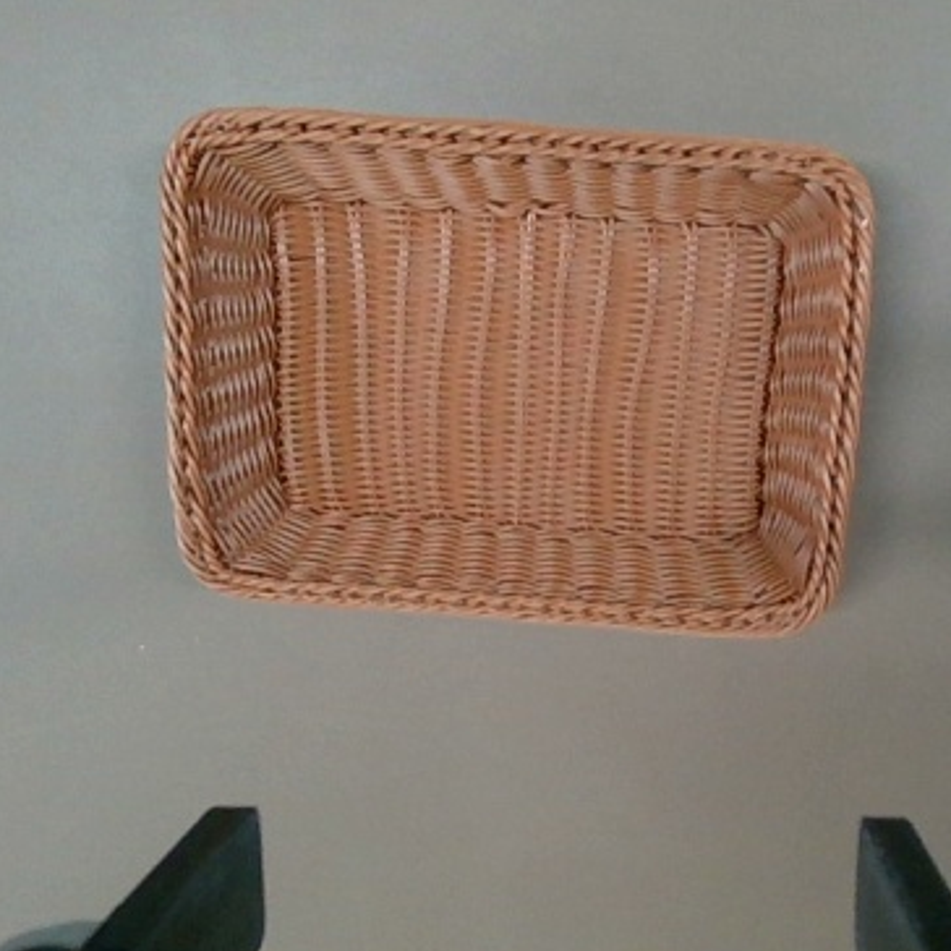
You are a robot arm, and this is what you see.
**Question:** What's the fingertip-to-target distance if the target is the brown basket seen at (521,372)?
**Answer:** About 16.4 inches

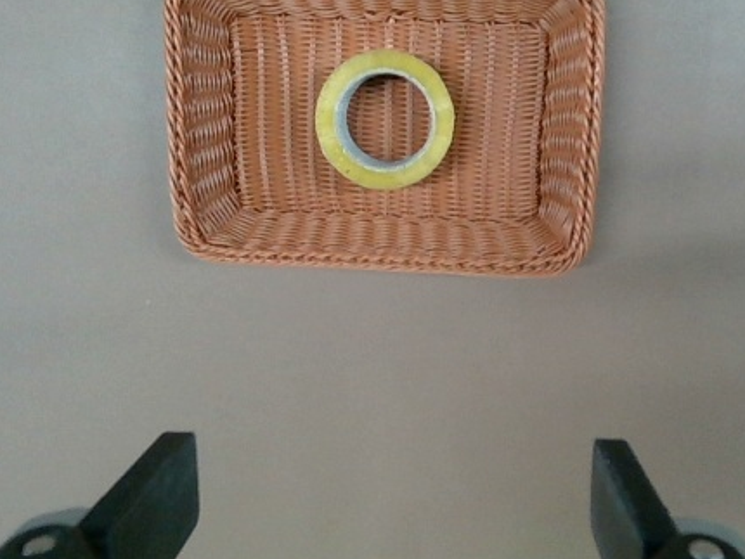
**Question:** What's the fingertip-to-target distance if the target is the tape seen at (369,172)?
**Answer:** About 16.0 inches

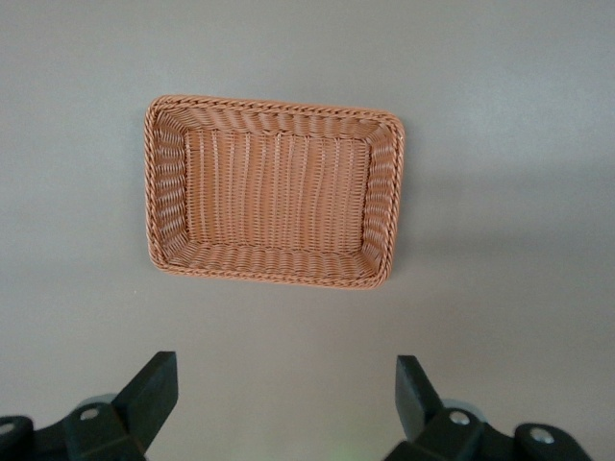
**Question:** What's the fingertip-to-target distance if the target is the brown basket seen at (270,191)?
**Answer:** About 16.6 inches

